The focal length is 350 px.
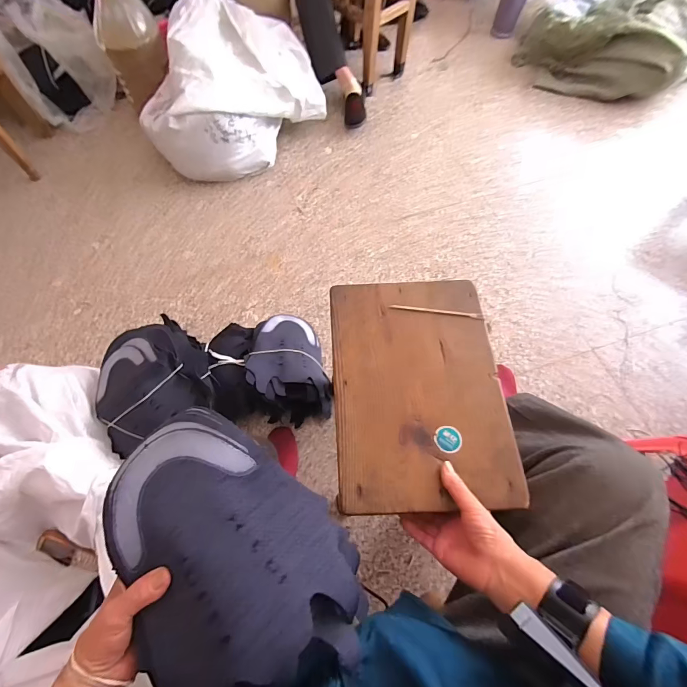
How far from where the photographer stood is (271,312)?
3.322 ft

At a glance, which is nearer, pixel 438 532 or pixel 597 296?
pixel 438 532

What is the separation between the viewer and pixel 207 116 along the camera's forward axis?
1051 mm

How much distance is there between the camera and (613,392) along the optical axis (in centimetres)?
94.3

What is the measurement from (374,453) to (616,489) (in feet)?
0.883

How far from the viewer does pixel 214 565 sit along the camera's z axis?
0.298 meters

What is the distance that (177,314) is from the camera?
988mm

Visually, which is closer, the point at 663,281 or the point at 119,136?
the point at 663,281

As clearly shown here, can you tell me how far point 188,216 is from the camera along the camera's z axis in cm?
114.3

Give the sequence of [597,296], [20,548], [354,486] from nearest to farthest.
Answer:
[354,486]
[20,548]
[597,296]

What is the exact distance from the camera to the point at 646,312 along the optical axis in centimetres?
103.8

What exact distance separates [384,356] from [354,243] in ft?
2.294

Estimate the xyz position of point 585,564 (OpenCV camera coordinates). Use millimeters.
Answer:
(261, 241, 393)

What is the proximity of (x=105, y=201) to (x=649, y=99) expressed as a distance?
201.6 centimetres

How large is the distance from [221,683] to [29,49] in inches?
72.00

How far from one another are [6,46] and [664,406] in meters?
2.213

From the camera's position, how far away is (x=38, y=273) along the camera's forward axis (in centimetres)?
100.0

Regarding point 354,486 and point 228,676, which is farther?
point 354,486

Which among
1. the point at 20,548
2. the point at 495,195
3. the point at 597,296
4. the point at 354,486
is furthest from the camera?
the point at 495,195

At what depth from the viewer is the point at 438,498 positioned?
0.435 meters

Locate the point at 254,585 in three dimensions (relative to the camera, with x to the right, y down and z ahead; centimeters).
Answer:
(-7.9, 21.2, 29.8)

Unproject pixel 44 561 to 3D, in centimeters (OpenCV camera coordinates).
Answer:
(-56.5, 41.1, 62.1)

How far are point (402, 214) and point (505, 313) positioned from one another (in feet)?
1.498
